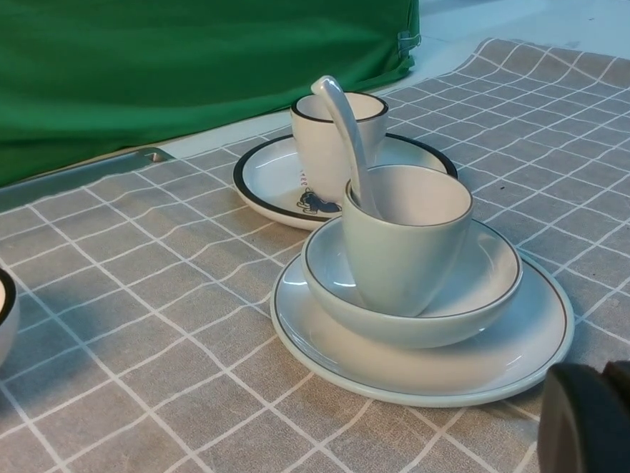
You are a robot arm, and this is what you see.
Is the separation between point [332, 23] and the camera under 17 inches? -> No.
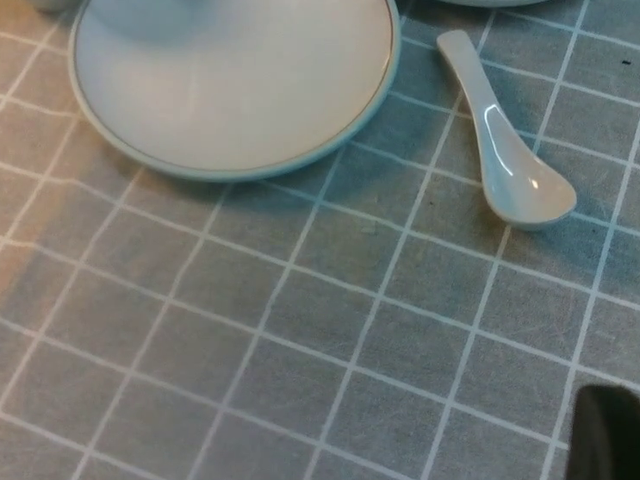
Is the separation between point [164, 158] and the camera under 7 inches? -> No.
